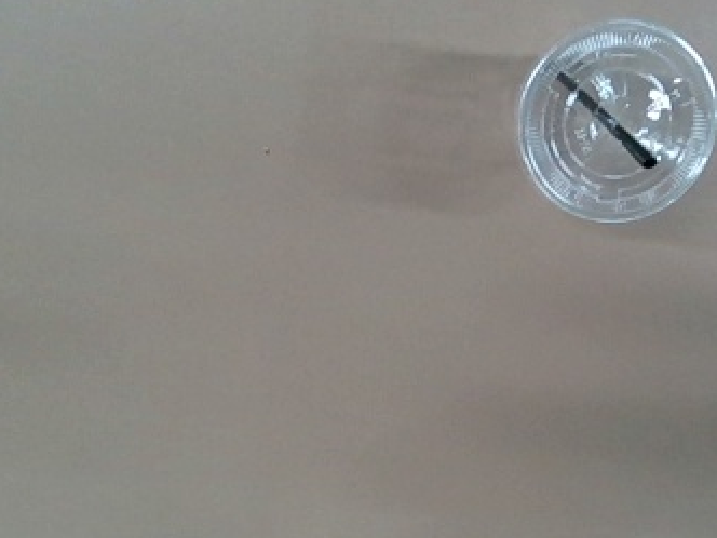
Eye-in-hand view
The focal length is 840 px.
what is distance between the surface at [264, 536] and the surface at [160, 141] About 302 millimetres.
Quick one: depth of the surface at [715, 327]? About 573 millimetres.
From the surface at [389, 269], how far is the surface at [715, 327]? About 234 millimetres.
Camera-to-surface at [264, 536] range? About 636 millimetres.
Of the surface at [7, 500] and the surface at [517, 102], which has the smaller depth? The surface at [517, 102].
